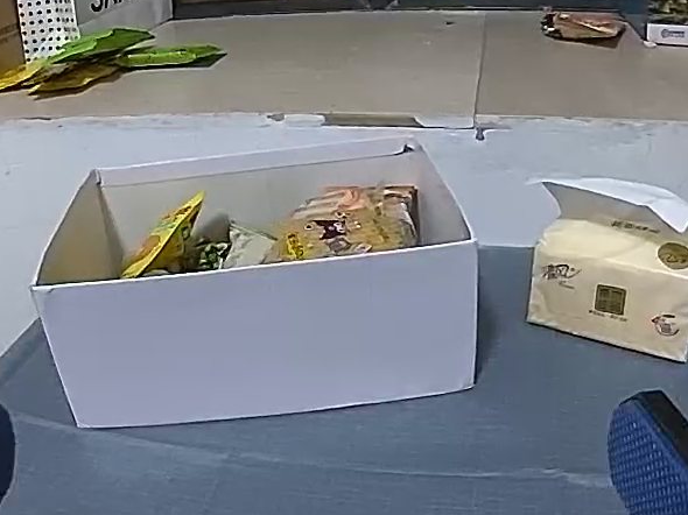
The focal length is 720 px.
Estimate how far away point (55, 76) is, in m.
0.829
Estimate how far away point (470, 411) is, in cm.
45.4
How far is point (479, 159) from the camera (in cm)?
62.9
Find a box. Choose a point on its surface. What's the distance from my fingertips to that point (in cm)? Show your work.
Where the fingertips would meet: pixel (309, 392), depth ~ 12.9 cm
Box: pixel (269, 345), depth ~ 44.5 cm
Ahead = object depth - fingertip depth = 44.5 - 12.9 = 31.6 cm
Right of the fingertips ~ -2.2 cm
Down from the fingertips ~ 5.8 cm
Straight-line distance = sqrt(ahead**2 + right**2 + down**2) = sqrt(31.6**2 + (-2.2)**2 + 5.8**2) = 32.2 cm
